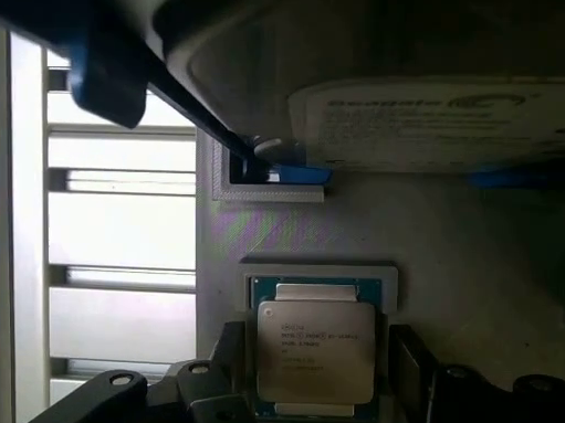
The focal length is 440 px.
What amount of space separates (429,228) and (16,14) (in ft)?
0.498

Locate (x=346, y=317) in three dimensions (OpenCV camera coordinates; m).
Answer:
(0.022, 0.037, 0.153)

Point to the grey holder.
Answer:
[322,271]

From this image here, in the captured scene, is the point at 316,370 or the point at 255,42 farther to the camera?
the point at 316,370

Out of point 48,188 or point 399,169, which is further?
point 48,188

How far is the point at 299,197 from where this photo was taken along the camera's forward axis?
12.6 cm

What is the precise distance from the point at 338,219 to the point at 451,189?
0.043 m

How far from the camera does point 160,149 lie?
173mm

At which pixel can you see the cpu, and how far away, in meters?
(315, 349), 0.153 meters

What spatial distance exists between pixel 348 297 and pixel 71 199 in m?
0.118

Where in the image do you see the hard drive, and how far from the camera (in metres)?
[459, 125], 0.065 metres

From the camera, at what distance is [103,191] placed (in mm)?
177

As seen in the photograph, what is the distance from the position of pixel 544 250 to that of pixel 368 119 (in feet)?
0.431

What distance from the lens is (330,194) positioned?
0.163 m

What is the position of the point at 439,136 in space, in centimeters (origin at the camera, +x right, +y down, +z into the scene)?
(2.7, -1.3, 7.6)

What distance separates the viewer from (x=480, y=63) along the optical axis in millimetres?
40

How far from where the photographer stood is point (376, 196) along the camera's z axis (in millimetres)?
162

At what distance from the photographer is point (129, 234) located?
17.6 cm

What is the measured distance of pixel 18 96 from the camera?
0.576ft

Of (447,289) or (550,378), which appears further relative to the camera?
(447,289)
